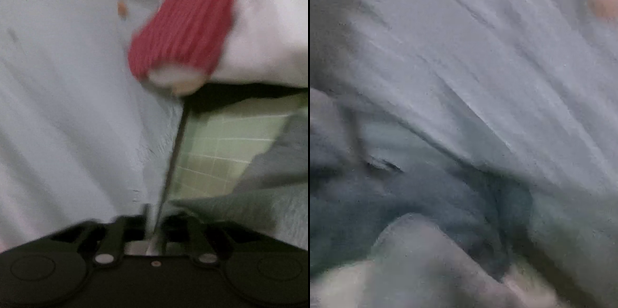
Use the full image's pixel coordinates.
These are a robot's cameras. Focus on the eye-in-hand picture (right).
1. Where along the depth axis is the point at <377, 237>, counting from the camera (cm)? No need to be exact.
about 37 cm
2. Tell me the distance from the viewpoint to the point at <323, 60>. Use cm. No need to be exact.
about 46 cm
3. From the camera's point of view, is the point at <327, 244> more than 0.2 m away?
yes
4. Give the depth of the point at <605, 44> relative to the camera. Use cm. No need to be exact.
about 36 cm
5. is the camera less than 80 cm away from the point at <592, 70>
yes
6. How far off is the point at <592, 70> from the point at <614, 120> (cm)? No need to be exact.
about 5 cm
